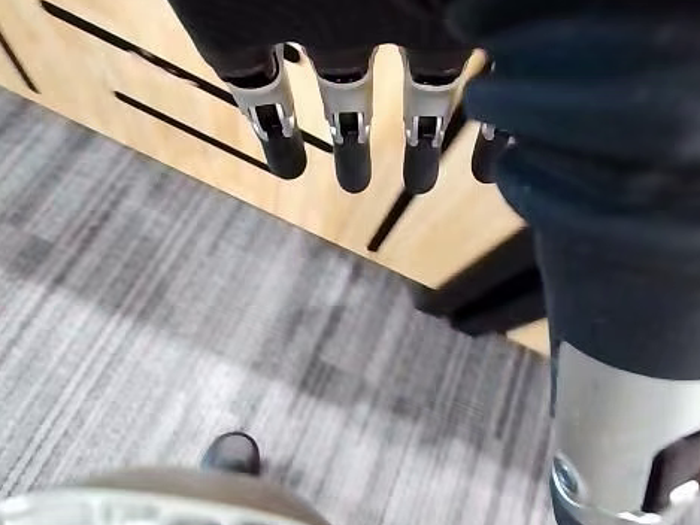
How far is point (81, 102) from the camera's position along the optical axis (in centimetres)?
68.8

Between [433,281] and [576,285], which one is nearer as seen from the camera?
[576,285]

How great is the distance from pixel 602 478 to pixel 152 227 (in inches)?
30.69

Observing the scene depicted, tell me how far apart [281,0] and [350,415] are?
27.23 inches

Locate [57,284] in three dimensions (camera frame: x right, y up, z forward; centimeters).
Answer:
(-42.8, -3.5, 72.1)

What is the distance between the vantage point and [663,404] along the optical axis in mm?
72

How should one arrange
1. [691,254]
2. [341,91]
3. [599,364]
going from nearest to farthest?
1. [691,254]
2. [599,364]
3. [341,91]

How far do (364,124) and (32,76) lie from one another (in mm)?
698

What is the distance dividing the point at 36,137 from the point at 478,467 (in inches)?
35.31

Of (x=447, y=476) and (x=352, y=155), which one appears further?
(x=447, y=476)

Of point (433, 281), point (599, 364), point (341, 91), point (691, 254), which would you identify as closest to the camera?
point (691, 254)

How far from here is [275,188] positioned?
66.0cm

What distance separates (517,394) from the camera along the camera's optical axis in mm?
776

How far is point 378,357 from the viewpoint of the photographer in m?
0.753

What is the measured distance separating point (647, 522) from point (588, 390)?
0.036 metres

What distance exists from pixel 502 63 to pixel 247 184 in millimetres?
626

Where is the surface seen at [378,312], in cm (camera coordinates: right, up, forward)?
(5.0, -8.7, 77.7)

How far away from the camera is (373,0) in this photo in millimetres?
86

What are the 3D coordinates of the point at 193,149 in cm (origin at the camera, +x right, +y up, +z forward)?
(-21.5, 15.5, 67.3)

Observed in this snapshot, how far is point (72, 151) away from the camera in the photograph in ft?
2.609

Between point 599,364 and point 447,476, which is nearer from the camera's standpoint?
point 599,364

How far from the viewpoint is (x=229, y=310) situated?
0.739 m

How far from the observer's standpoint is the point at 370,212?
61.9 centimetres
